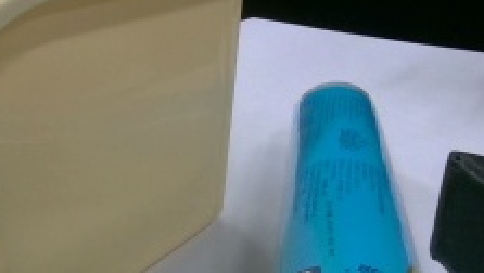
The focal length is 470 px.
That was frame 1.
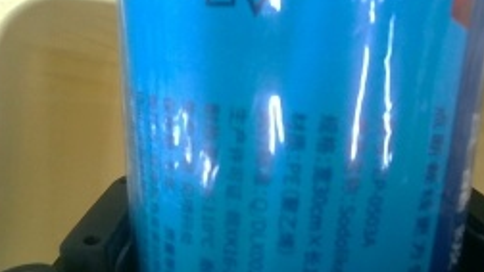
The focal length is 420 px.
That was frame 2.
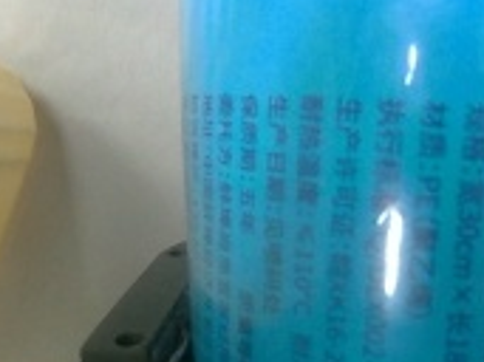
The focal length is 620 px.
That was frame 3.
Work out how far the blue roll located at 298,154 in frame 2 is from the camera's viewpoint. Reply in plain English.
Along the camera's viewing axis, the blue roll located at 298,154 in frame 2 is 5.7cm out.
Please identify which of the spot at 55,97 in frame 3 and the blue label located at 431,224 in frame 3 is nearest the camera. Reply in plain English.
Looking at the spot at 55,97 in frame 3 and the blue label located at 431,224 in frame 3, the camera sits closer to the blue label located at 431,224 in frame 3.
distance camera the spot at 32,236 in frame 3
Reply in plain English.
From where the picture was taken, the spot at 32,236 in frame 3 is about 16.5cm away.
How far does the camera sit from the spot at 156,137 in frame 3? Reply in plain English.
The camera is separated from the spot at 156,137 in frame 3 by 15.8cm.
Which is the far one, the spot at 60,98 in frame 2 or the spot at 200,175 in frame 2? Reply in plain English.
Between the spot at 60,98 in frame 2 and the spot at 200,175 in frame 2, the one lying at greater depth is the spot at 60,98 in frame 2.
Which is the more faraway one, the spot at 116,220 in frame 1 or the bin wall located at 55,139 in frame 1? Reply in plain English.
Out of the spot at 116,220 in frame 1 and the bin wall located at 55,139 in frame 1, the one further from the camera is the spot at 116,220 in frame 1.
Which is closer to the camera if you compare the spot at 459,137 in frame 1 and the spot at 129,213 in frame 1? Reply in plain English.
In the depth comparison of the spot at 459,137 in frame 1 and the spot at 129,213 in frame 1, the closer one is the spot at 129,213 in frame 1.
